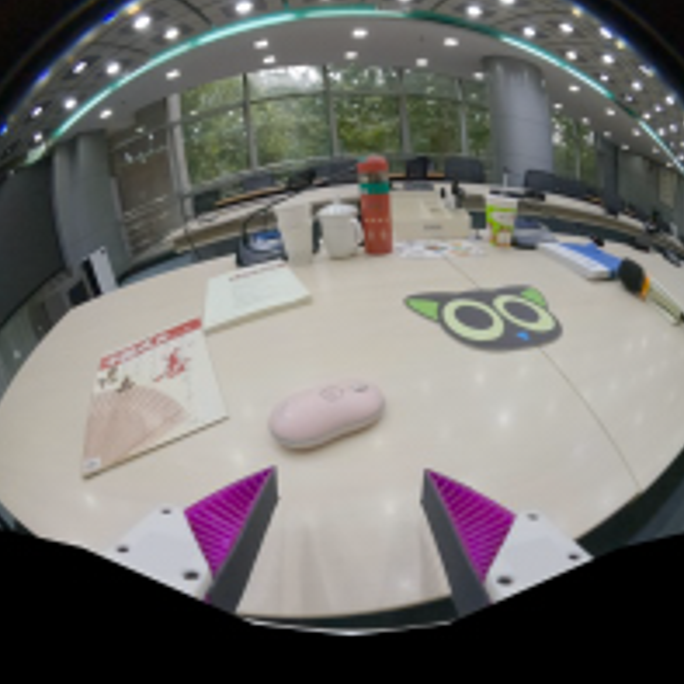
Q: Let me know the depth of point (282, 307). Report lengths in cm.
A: 47.4 centimetres
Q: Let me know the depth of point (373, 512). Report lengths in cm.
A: 19.6 centimetres
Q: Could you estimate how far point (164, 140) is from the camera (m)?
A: 3.547 metres
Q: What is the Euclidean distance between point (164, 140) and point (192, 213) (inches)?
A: 62.5 inches
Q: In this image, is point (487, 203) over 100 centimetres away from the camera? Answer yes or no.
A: no
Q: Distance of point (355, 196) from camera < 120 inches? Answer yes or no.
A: yes
